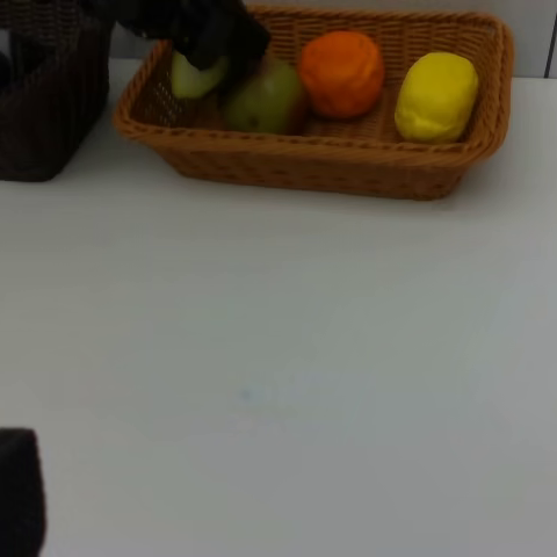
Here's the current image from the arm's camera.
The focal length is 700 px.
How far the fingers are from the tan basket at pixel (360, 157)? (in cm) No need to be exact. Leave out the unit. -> 39
